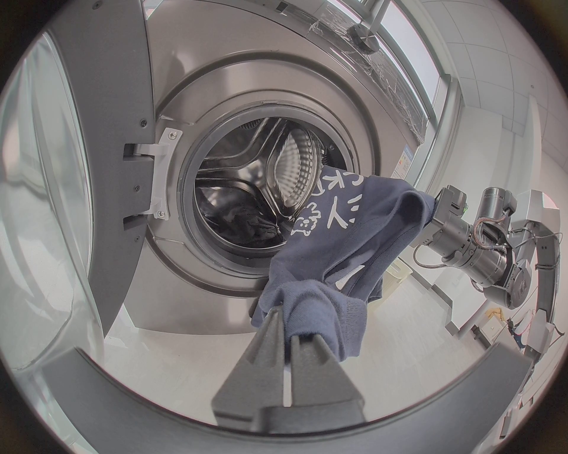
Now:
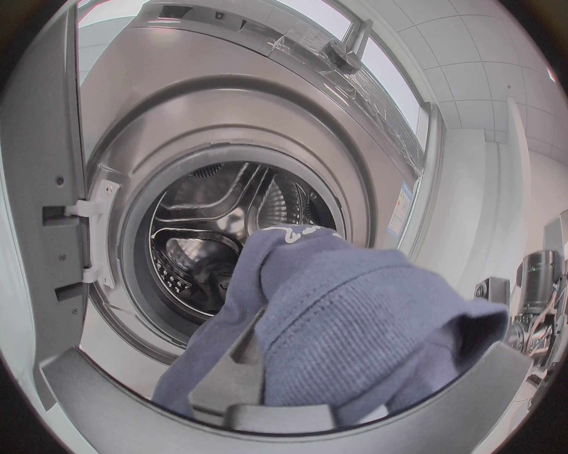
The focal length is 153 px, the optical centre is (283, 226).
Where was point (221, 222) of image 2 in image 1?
[241, 172]
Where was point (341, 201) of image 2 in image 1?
[353, 153]
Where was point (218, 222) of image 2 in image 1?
[239, 171]
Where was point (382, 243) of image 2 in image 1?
hidden
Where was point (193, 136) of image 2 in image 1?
[248, 96]
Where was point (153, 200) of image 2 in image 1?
[215, 143]
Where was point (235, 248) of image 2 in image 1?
[253, 194]
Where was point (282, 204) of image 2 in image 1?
[296, 157]
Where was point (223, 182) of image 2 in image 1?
[241, 137]
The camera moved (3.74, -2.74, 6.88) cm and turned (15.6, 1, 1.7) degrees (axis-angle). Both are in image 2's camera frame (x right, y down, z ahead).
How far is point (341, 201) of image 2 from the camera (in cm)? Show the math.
Same point in image 1: (353, 153)
Lens distortion: too large to triangulate
Estimated depth ≈ 21.1 cm
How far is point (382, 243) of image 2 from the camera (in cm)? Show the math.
Same point in image 1: hidden, so can't triangulate
Estimated depth ≈ 27.3 cm
